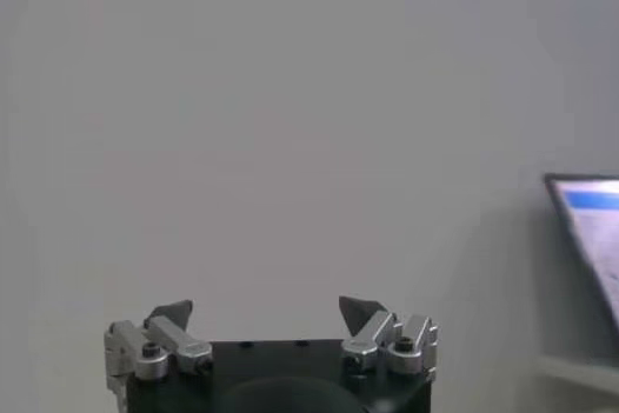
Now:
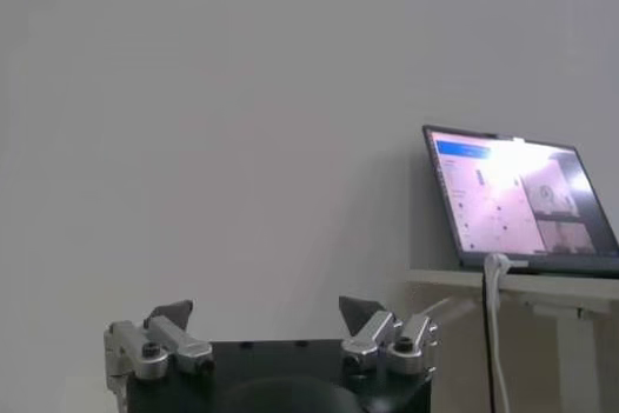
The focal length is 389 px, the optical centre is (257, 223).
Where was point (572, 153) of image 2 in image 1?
out of view
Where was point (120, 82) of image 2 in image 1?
[196, 157]
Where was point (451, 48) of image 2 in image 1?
[573, 78]
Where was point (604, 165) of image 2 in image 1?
out of view
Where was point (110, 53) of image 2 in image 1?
[186, 128]
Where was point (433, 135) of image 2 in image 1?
[560, 186]
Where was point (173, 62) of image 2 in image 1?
[250, 131]
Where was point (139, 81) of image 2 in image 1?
[215, 154]
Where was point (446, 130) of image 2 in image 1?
[580, 177]
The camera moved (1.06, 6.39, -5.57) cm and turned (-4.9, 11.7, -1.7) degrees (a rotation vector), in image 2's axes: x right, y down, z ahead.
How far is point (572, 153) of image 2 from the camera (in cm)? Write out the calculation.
Match in image 1: out of view, so can't triangulate
Depth by eye ≈ 78.6 cm
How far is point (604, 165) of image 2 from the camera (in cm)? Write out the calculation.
Match in image 1: out of view, so can't triangulate
Depth by eye ≈ 88.6 cm
